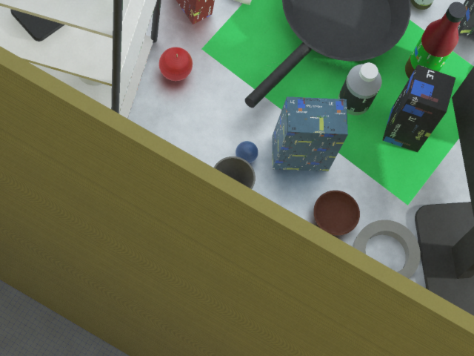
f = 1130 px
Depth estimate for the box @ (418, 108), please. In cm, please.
188
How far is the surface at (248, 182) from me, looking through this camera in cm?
189
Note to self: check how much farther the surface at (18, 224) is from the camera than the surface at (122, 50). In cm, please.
35
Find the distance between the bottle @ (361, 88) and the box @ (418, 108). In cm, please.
12
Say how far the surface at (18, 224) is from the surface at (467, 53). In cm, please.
89
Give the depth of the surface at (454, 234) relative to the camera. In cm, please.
197
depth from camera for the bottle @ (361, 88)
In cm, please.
195
